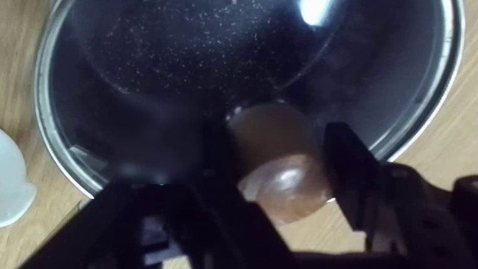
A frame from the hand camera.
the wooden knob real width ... 3 centimetres.
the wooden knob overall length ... 4 centimetres.
